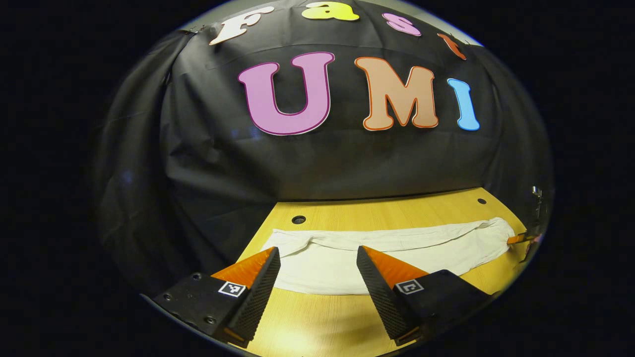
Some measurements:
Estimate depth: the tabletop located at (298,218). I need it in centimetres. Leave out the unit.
60.4
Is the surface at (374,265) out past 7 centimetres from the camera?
yes
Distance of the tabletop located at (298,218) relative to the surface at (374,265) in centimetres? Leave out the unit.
51.5
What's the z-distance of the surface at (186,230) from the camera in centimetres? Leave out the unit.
50.8
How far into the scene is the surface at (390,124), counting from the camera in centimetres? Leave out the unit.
46.4
